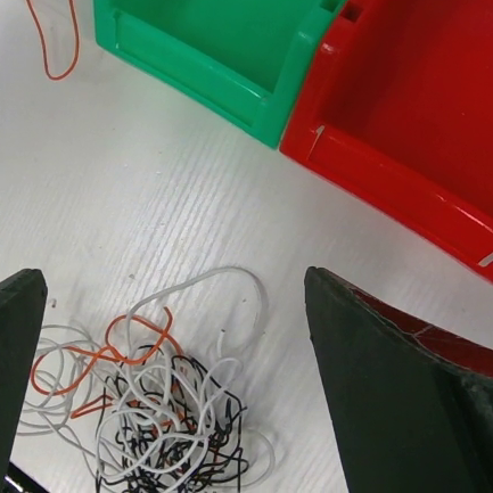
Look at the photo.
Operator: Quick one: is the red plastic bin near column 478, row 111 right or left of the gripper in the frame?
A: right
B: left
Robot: A
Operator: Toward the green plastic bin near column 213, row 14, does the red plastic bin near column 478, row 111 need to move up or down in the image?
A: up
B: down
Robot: A
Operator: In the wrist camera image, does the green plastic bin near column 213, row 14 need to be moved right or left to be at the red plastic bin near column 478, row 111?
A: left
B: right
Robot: B
